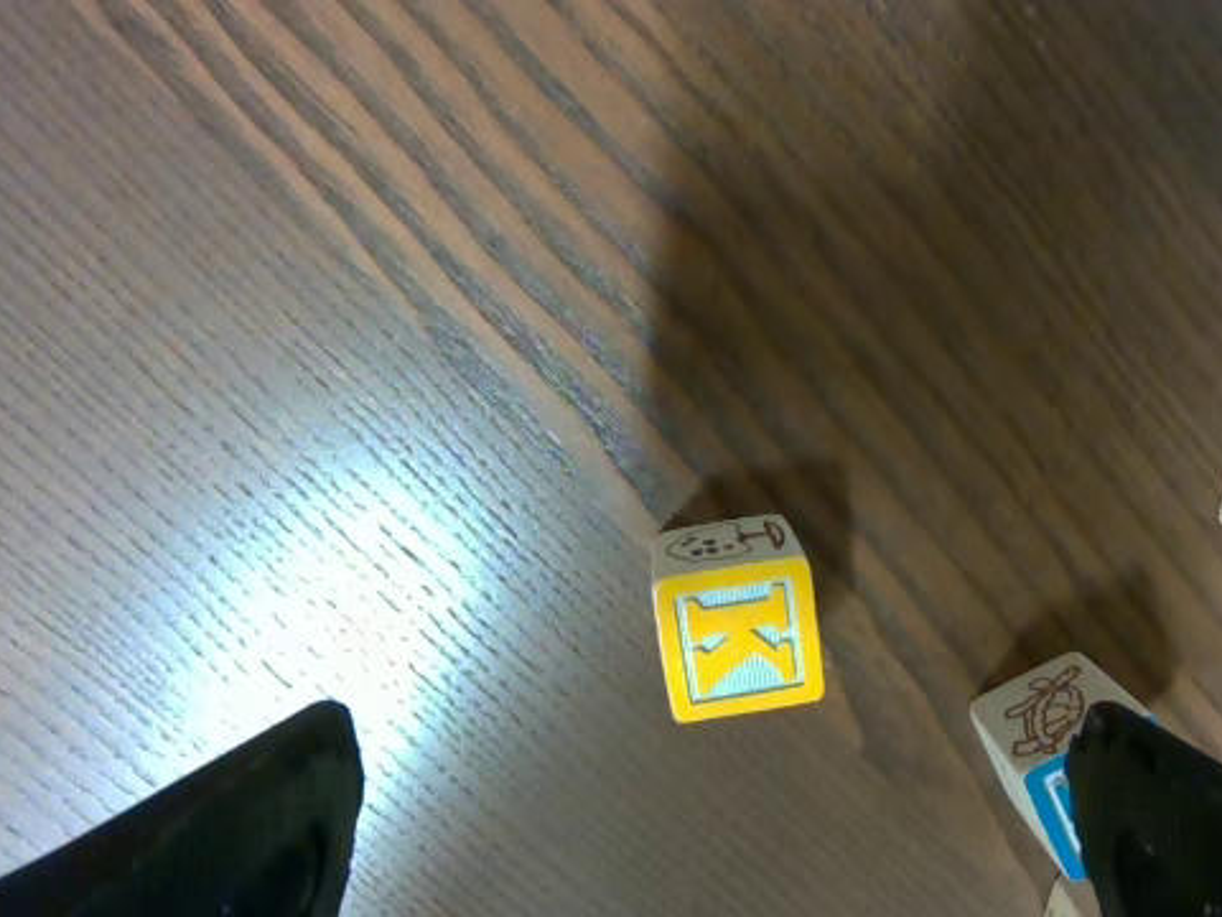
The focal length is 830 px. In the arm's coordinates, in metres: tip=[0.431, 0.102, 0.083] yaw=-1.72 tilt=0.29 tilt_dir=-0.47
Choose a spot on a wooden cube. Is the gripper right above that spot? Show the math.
Wooden cube: pixel (734, 594)
Going straight down, the gripper lands at: (672, 584)
Error right in the picture ≈ 0.011 m
Error up in the picture ≈ -0.002 m
Picture right, in the arm's axes = (cos(yaw), sin(yaw)) = (cos(-1.72), sin(-1.72)) = (-0.149, -0.989)
Picture up, in the arm's axes = (-sin(yaw), cos(yaw)) = (0.989, -0.149)
Move = error right · picture right + error up · picture up = 0.011 · (-0.149, -0.989) + (-0.002) · (0.989, -0.149) = (-0.004, -0.011) m
Target = tip + move = (0.431, 0.102) + (-0.004, -0.011) = (0.427, 0.091) m
Distance to move = √((-0.004)² + (-0.011)²) = 0.012 m
Lined up (within 0.02 m)? 0.012 < 0.02, so yes
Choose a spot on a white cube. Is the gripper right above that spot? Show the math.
White cube: pixel (1027, 714)
Going straight down, the gripper lands at: (672, 584)
Error right in the picture ≈ 0.079 m
Error up in the picture ≈ -0.038 m
Picture right, in the arm's axes = (cos(yaw), sin(yaw)) = (cos(-1.72), sin(-1.72)) = (-0.149, -0.989)
Picture up, in the arm's axes = (-sin(yaw), cos(yaw)) = (0.989, -0.149)
Move = error right · picture right + error up · picture up = 0.079 · (-0.149, -0.989) + (-0.038) · (0.989, -0.149) = (-0.049, -0.072) m
Target = tip + move = (0.431, 0.102) + (-0.049, -0.072) = (0.382, 0.030) m
Distance to move = √((-0.049)² + (-0.072)²) = 0.087 m
Lined up (within 0.02 m)? 0.087 ≥ 0.02, so no
